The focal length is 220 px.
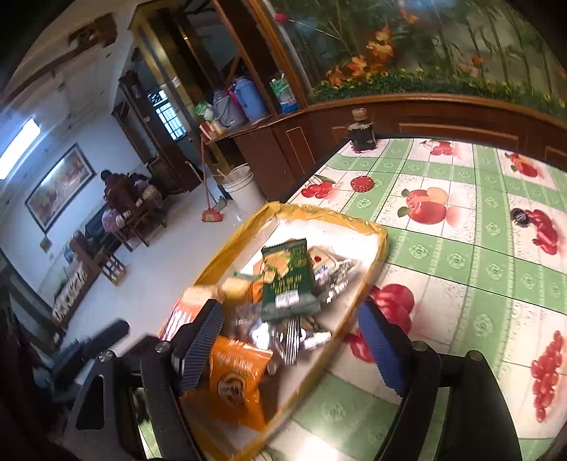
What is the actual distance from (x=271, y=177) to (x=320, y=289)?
1.539 meters

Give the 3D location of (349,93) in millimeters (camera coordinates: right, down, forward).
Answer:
(331, -838, 965)

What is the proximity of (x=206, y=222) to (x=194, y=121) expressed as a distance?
3.621ft

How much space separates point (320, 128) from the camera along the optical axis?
3.989 ft

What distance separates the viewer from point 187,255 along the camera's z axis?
1.974 m

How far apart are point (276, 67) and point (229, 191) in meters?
1.134

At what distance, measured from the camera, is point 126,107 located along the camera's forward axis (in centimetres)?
271.3

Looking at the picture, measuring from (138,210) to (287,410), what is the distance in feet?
10.430

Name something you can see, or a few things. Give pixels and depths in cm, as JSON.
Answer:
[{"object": "dark bottle", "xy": [361, 133], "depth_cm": 42.0}, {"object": "green packet", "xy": [287, 280], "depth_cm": 19.8}]

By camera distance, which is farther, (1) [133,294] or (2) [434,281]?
(1) [133,294]

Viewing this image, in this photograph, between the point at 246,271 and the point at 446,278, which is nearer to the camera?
the point at 446,278

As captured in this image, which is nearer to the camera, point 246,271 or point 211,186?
point 246,271

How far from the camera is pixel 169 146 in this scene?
2.960 m

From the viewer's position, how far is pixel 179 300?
210 mm

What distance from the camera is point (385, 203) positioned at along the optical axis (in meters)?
0.303

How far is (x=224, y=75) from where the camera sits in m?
1.592

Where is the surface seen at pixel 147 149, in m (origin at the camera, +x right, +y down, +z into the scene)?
(-2.936, -1.961, 3.521)

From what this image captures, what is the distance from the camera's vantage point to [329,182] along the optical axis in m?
0.400
